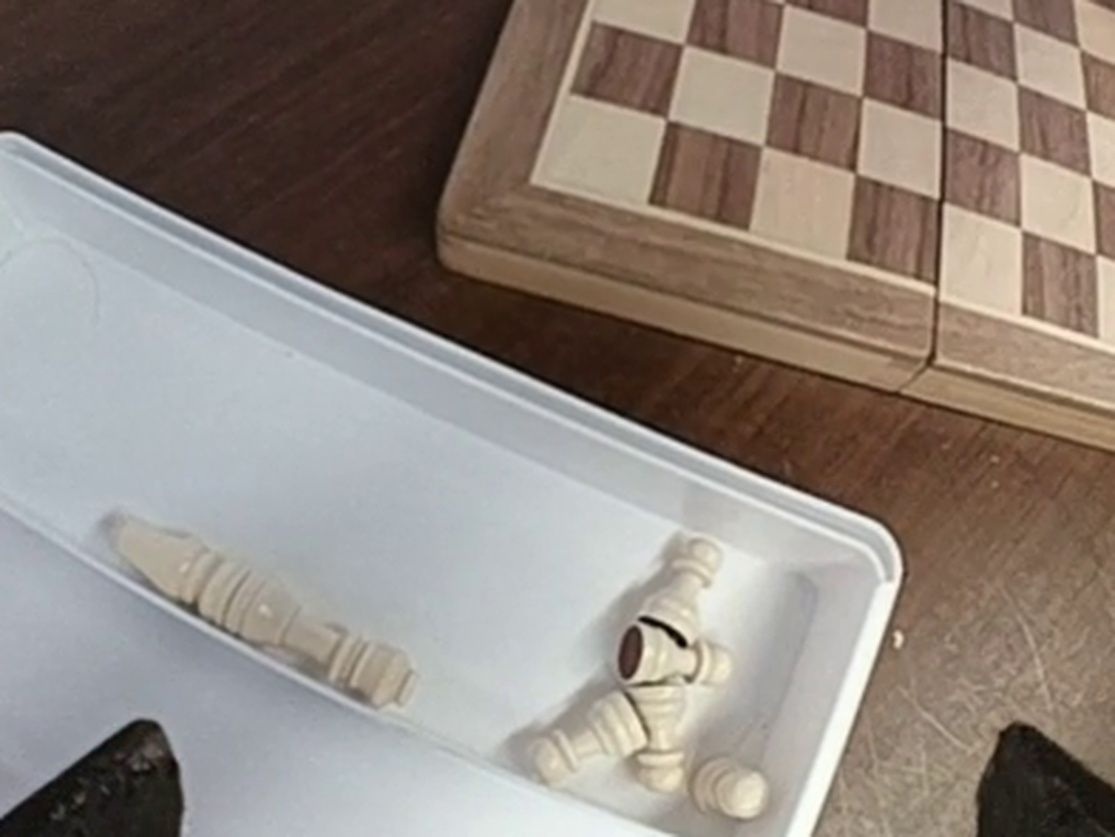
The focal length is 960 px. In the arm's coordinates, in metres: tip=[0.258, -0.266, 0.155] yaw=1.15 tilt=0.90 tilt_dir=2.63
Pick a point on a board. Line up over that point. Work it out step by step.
Board: at (827, 112)
Where the gripper would land: (518, 768)
Gap right in the image ~ 0.088 m
Gap up in the image ~ 0.187 m
Image right, in the arm's axes = (cos(yaw), sin(yaw)) = (cos(1.15), sin(1.15)) = (0.408, 0.913)
Image up, in the arm's axes = (-sin(yaw), cos(yaw)) = (-0.913, 0.408)
Move = gap right * image right + gap up * image up = 0.088 * (0.408, 0.913) + 0.187 * (-0.913, 0.408) = (-0.135, 0.157) m
Goal = tip + move = (0.258, -0.266) + (-0.135, 0.157) = (0.123, -0.109) m
Distance to move = sqrt((-0.135)**2 + 0.157**2) = 0.207 m
Lined up before the move (within 0.02 m)? 0.207 >= 0.02, so no
